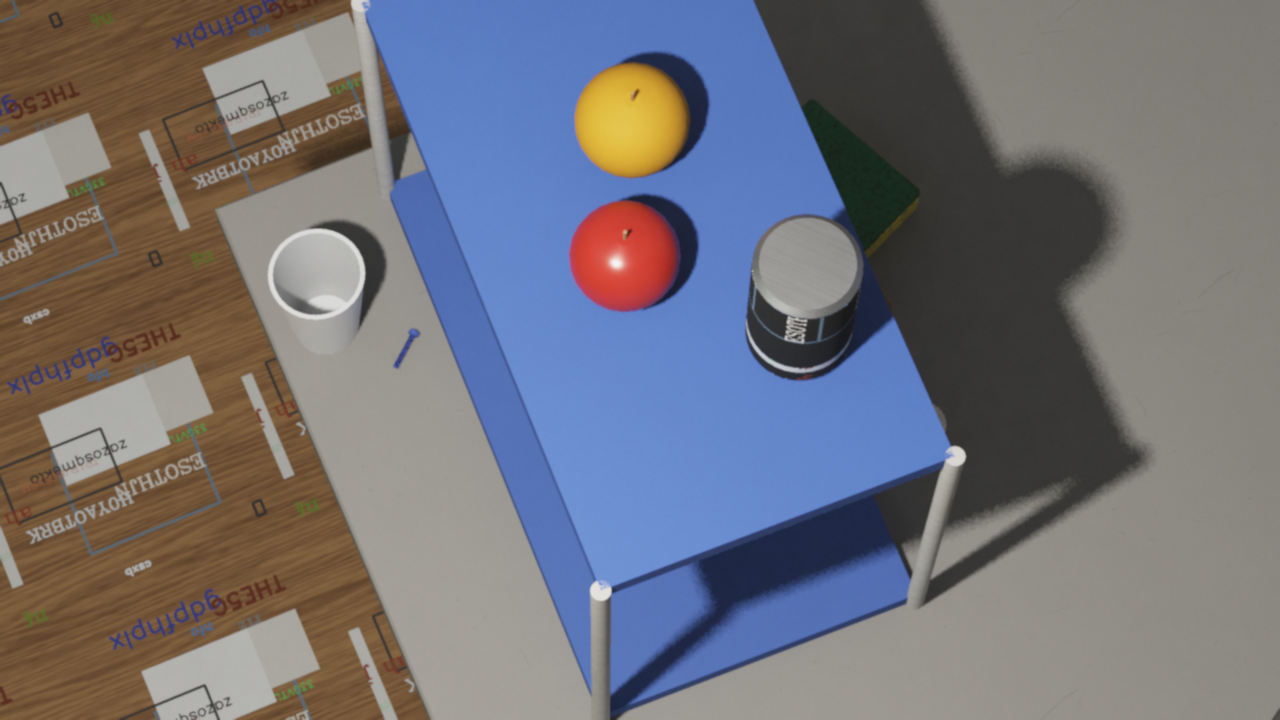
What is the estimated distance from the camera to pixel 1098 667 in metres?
2.705

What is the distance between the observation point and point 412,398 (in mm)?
2764

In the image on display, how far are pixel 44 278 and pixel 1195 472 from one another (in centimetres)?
130.0

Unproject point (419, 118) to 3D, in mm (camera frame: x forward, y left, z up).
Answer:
(2479, 139, 153)

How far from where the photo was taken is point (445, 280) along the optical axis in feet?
9.108

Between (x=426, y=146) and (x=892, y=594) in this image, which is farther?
(x=892, y=594)

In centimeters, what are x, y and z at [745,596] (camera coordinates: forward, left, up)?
(270.2, -7.3, -16.3)

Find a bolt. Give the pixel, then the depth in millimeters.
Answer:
[406,346], 2771 millimeters

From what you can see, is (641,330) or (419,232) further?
(419,232)

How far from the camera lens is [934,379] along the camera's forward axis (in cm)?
277.3

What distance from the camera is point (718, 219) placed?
2.458 m

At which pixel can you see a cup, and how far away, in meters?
(319, 288), 2.774 meters

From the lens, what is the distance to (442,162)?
8.101 ft

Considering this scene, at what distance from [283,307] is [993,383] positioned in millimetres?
504

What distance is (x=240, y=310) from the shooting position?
3627mm

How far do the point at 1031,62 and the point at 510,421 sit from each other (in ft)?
1.539

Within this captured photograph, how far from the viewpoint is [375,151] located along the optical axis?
272.8 centimetres

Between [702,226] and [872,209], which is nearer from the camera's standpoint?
[702,226]

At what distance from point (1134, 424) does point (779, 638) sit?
30.0cm
